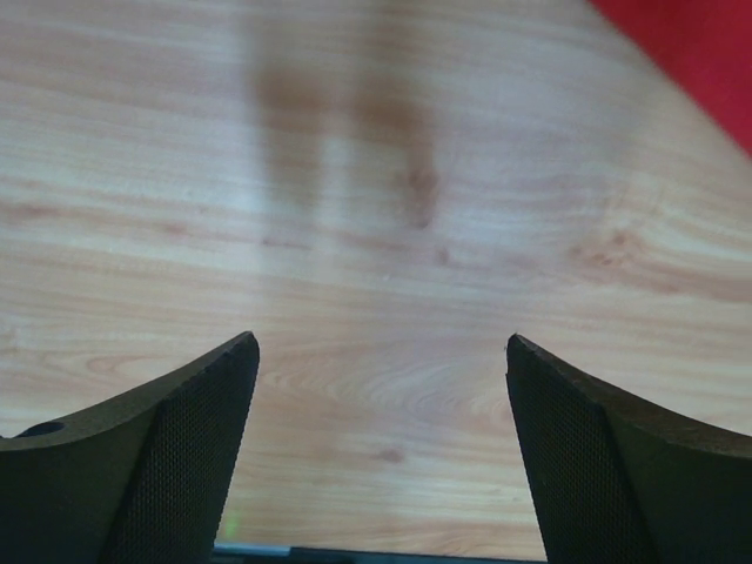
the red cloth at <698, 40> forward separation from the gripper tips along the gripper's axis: 86 millimeters
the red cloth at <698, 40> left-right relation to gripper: Right
